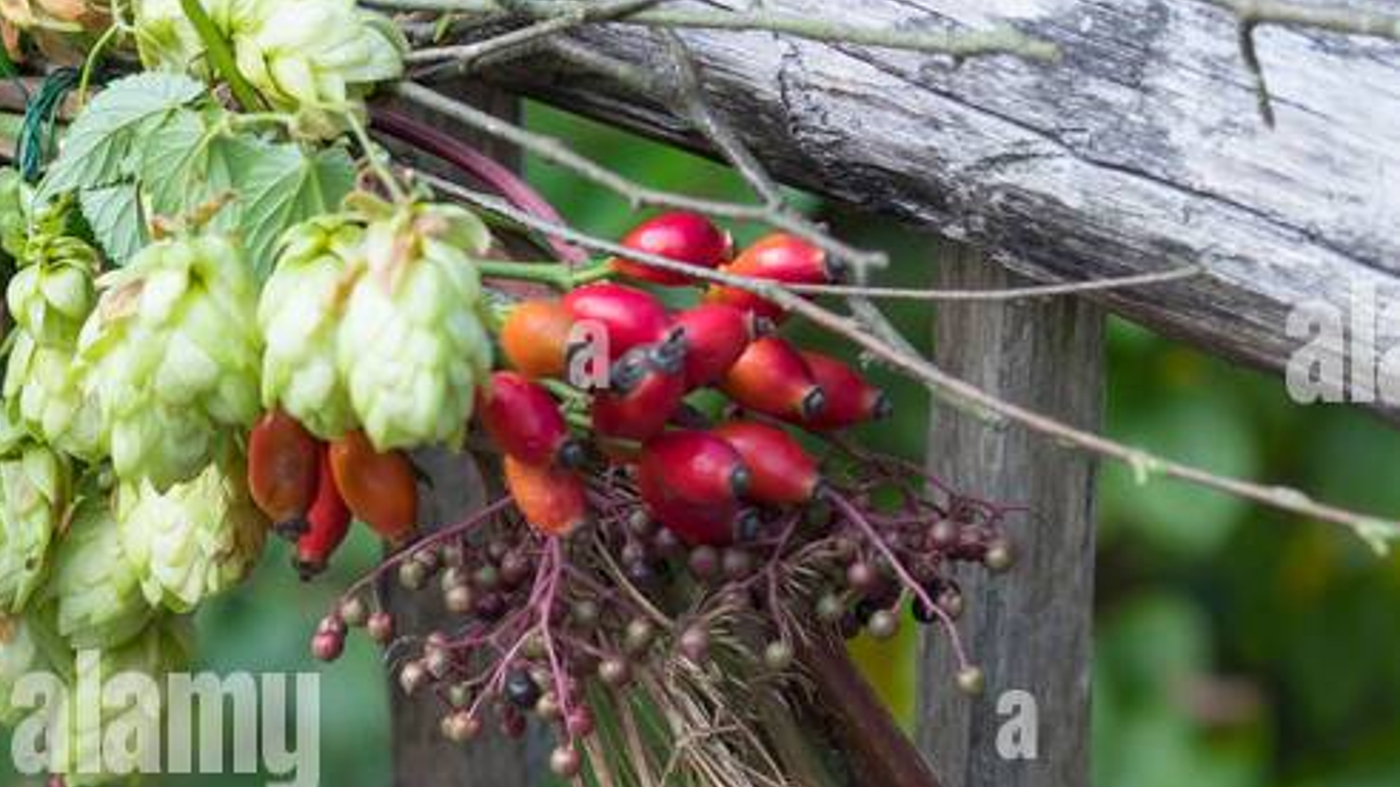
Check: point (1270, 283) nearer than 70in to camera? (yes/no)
yes
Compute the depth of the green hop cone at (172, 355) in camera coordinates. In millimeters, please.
approximately 816mm
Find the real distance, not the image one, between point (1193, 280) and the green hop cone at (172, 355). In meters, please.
approximately 0.153m
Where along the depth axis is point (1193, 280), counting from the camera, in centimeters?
approximately 83.7cm
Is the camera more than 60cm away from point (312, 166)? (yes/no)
yes
